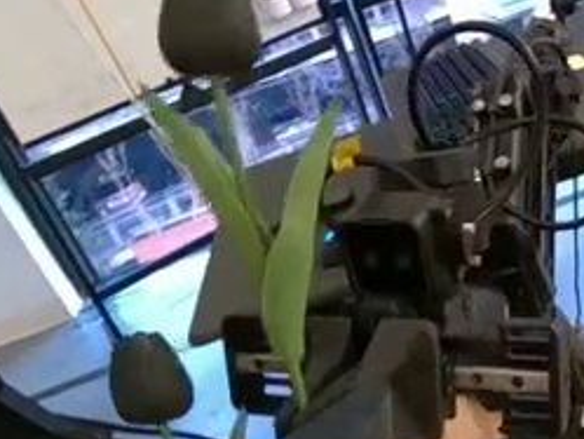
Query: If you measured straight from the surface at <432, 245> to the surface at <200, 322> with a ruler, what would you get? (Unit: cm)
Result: Around 69.1 cm.
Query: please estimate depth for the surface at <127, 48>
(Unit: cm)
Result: It's about 302.8 cm away.
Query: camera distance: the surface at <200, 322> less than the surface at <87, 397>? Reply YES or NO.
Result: YES
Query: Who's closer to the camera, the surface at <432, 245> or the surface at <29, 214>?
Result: The surface at <432, 245> is closest.
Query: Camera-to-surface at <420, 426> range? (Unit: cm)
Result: 34.3 cm from the camera.
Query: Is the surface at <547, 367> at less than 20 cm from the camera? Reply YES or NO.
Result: NO
